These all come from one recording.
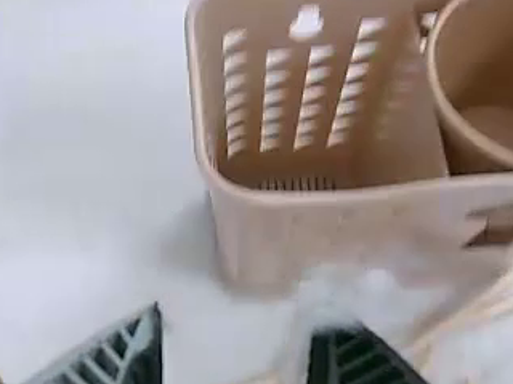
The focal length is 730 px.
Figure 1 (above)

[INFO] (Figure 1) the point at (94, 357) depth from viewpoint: 11.7 cm
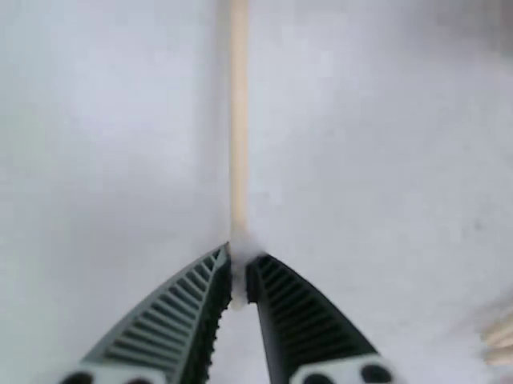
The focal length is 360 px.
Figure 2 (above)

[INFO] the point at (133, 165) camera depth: 12.0 cm
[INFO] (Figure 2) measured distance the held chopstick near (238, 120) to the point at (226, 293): 5.6 cm
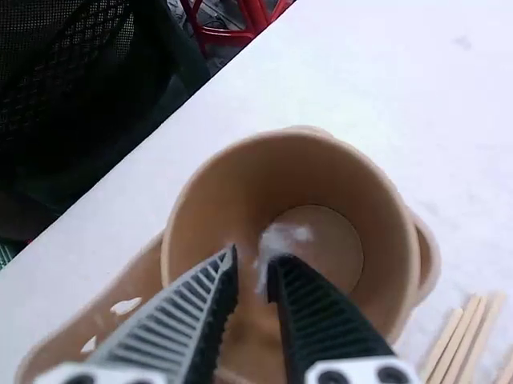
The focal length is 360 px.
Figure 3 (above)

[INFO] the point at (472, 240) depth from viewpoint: 23.4 cm
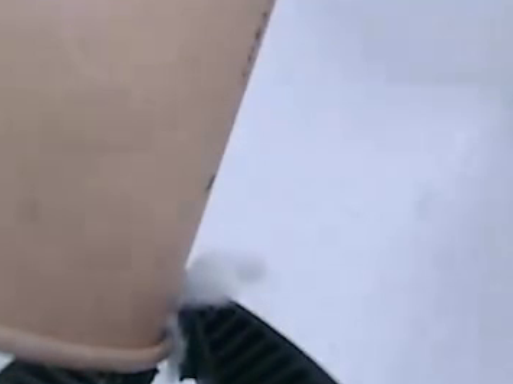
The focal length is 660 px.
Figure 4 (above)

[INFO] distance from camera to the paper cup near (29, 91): 11.4 cm
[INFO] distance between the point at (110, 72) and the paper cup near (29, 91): 1.6 cm
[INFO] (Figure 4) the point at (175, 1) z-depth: 13.4 cm
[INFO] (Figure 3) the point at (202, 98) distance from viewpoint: 30.7 cm
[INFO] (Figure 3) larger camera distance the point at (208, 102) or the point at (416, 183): the point at (208, 102)
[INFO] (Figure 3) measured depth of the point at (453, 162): 24.7 cm
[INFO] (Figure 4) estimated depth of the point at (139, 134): 12.8 cm
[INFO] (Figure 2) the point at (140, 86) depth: 10.9 cm
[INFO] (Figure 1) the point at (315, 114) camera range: 31.6 cm
